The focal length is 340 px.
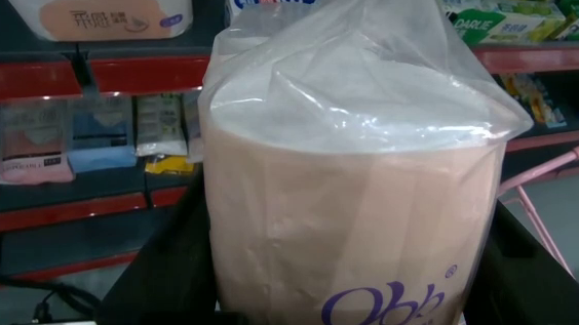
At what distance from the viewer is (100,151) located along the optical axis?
27.16 inches

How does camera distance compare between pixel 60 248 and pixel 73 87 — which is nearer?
pixel 73 87

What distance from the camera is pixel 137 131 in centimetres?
72.4

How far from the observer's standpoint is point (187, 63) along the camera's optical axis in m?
0.371

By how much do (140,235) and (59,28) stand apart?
849 millimetres

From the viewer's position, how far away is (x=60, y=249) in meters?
1.006

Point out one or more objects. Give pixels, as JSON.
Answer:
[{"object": "pink tissue pack", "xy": [356, 188]}]

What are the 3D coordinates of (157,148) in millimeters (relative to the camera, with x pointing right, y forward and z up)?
(-277, 719, 30)

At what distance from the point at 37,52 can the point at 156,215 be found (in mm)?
818

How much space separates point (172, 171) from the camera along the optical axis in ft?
2.438

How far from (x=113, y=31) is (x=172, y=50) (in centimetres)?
5.7

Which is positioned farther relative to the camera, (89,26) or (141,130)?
(141,130)

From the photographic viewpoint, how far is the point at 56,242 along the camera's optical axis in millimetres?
1008

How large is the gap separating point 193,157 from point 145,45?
1.294 feet

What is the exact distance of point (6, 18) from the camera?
346mm

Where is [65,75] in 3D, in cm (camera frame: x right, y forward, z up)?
(-22.7, 35.1, 8.9)

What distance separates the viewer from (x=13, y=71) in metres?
0.334

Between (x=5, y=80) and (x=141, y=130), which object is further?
(x=141, y=130)
